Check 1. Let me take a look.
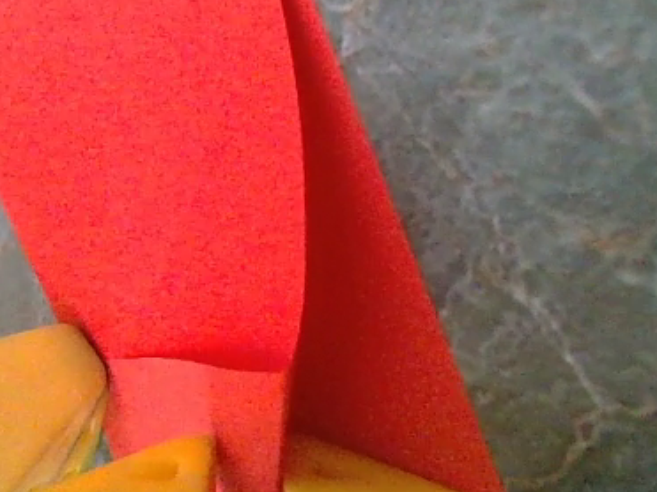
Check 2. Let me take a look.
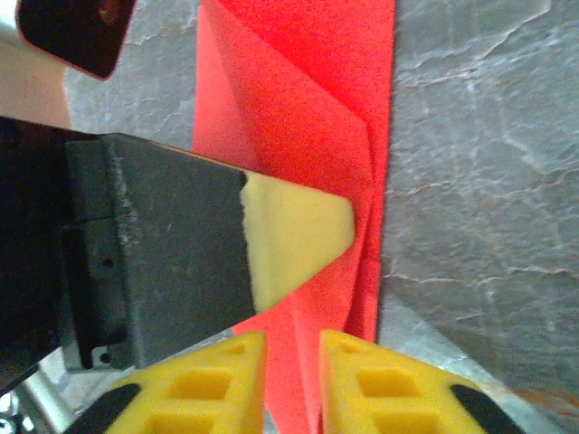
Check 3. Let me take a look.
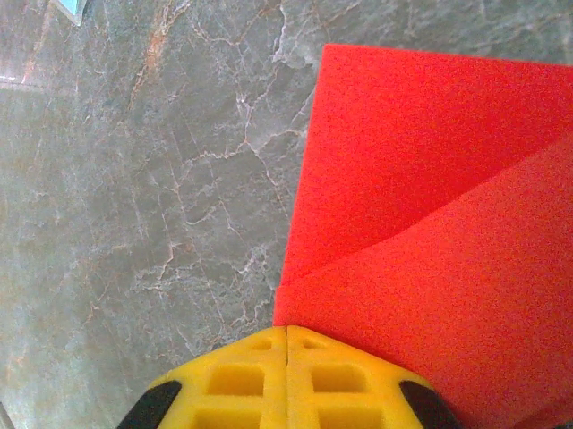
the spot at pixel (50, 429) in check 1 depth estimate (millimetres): 117
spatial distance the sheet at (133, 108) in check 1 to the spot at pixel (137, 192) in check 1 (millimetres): 13
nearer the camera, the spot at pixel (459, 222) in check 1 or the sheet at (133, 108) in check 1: spot at pixel (459, 222) in check 1
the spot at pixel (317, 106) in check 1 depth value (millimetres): 69
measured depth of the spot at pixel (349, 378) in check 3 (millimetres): 71
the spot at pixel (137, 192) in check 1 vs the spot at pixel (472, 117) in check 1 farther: spot at pixel (137, 192) in check 1
